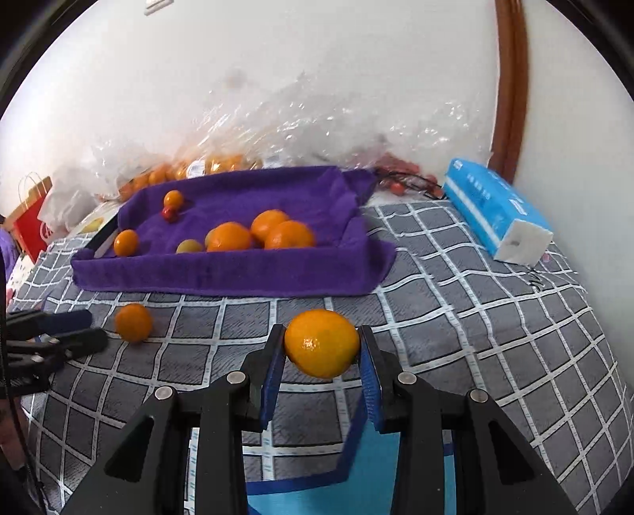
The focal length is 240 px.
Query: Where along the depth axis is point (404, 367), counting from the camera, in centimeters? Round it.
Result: Approx. 14 cm.
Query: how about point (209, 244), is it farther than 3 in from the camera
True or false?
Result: True.
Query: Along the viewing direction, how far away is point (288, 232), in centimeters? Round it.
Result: Approx. 19 cm.
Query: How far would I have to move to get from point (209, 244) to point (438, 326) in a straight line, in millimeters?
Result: Approx. 188 mm.
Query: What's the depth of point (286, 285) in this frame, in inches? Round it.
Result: Approx. 7 in.
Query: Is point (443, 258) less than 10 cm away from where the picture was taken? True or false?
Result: False.
